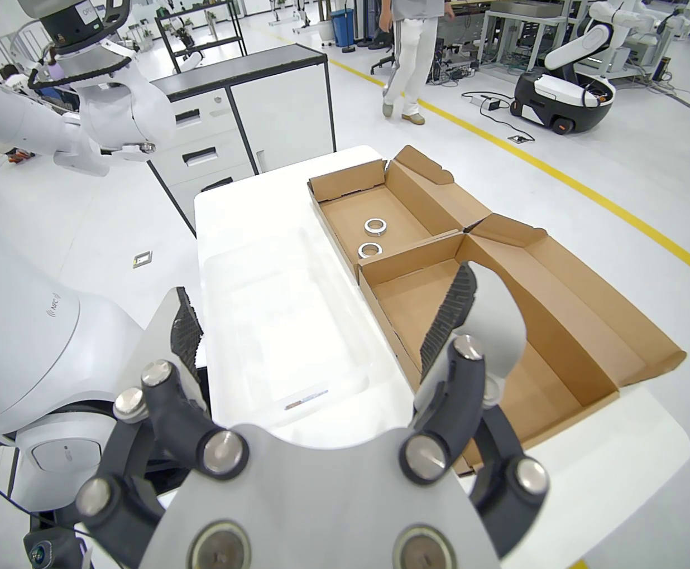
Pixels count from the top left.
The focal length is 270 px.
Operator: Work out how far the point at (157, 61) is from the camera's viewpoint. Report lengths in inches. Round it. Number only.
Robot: 142
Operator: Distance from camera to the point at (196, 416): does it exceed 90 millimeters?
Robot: nope
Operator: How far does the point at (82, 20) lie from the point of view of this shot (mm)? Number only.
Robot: 219
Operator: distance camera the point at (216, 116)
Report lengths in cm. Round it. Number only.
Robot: 90
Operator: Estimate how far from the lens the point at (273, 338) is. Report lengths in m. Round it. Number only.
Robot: 0.47
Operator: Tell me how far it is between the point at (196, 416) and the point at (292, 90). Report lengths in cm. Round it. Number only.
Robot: 116
